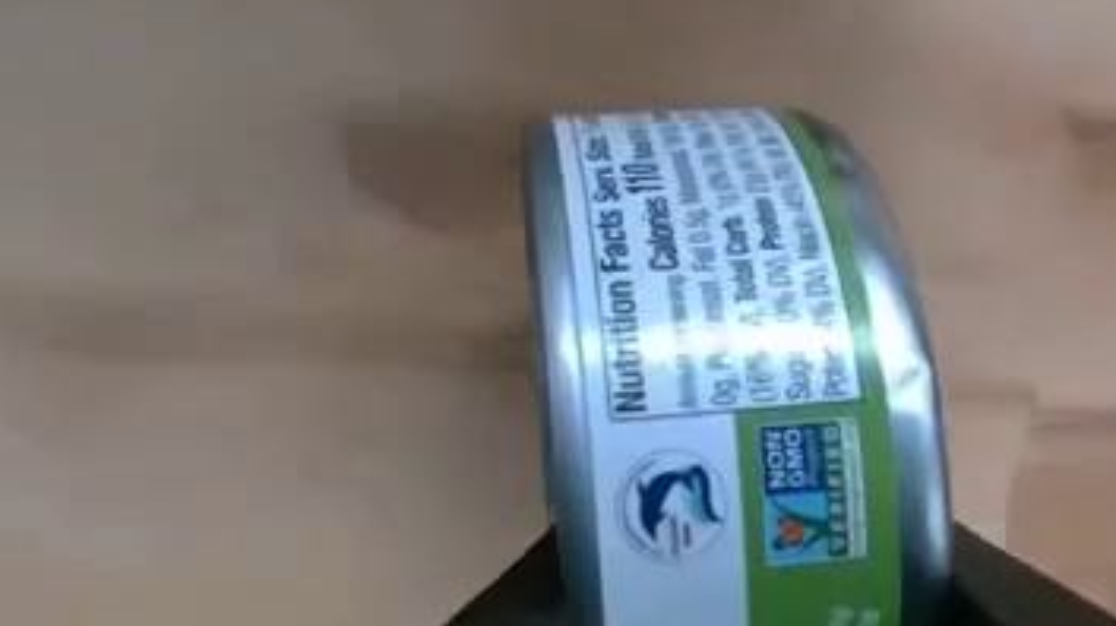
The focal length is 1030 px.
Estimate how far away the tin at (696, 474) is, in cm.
9.1
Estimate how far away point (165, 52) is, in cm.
15.0
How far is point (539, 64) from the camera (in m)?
0.155
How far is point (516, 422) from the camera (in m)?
0.170
